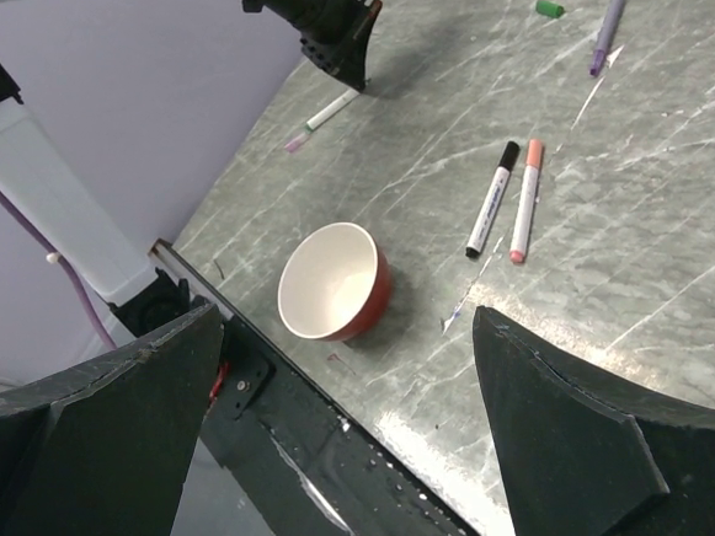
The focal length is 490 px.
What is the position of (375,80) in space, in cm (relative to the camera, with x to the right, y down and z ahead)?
(2.5, -25.2, 64.5)

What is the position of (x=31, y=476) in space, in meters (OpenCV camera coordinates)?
(-0.045, 0.029, 0.067)

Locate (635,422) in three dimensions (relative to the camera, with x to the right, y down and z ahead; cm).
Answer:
(3.7, 2.0, 6.3)

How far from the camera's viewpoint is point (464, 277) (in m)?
0.440

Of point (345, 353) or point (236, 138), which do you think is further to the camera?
point (236, 138)

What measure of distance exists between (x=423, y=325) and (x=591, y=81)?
27.9 centimetres

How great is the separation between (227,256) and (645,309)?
50.8 centimetres

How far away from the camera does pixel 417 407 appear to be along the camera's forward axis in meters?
0.413

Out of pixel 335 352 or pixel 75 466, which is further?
pixel 335 352

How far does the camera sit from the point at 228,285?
0.641m

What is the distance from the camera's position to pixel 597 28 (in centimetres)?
47.1

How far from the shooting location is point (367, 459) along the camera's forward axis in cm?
41.8

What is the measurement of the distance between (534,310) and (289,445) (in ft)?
0.859

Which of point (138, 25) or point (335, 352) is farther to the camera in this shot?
point (138, 25)

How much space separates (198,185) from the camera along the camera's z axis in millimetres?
795

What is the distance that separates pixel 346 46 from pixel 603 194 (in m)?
0.327

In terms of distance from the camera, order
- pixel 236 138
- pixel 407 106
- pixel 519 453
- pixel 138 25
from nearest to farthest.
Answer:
pixel 519 453, pixel 407 106, pixel 138 25, pixel 236 138

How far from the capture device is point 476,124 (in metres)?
0.509

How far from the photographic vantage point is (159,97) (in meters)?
0.711

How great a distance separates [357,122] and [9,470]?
60.8cm

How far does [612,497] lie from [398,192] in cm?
48.1

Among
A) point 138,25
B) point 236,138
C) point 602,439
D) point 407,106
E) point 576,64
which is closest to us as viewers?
point 602,439

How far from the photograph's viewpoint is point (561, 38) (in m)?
0.492
